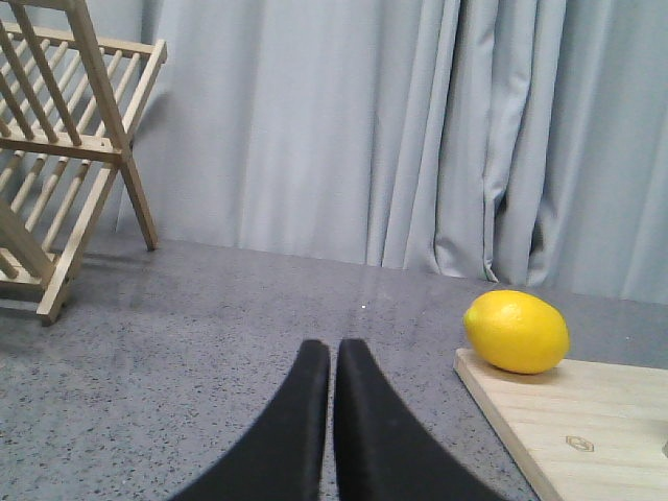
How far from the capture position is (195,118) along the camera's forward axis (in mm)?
737

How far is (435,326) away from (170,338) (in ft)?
0.914

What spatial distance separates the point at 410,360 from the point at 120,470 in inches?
10.28

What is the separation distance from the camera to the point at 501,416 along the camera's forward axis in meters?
0.353

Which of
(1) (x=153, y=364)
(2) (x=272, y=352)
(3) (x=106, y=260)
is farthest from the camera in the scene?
(3) (x=106, y=260)

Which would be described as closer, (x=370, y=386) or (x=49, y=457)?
(x=370, y=386)

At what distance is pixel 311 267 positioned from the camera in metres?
0.723

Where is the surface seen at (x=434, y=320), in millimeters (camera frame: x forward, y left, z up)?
(577, -112, -102)

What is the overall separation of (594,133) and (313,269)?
1.497 ft

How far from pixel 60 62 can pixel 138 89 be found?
0.171 meters

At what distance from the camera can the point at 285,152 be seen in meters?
0.767

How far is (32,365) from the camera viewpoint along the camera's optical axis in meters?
0.366

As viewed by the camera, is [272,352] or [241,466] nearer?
[241,466]

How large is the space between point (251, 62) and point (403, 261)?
14.51 inches

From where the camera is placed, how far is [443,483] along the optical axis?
6.2 cm

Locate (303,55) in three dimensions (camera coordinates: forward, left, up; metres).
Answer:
(0.744, 0.045, 0.250)

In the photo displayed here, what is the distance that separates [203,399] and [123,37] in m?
0.560

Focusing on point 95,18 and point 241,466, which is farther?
point 95,18

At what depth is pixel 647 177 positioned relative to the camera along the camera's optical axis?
779 mm

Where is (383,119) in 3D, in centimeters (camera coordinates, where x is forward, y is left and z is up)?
(76.6, -7.3, 16.4)

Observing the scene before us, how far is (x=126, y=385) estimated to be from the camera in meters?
0.358

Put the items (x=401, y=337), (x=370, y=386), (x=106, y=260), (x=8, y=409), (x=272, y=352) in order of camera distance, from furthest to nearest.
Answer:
1. (x=106, y=260)
2. (x=401, y=337)
3. (x=272, y=352)
4. (x=8, y=409)
5. (x=370, y=386)

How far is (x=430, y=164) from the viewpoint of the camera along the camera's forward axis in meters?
0.744
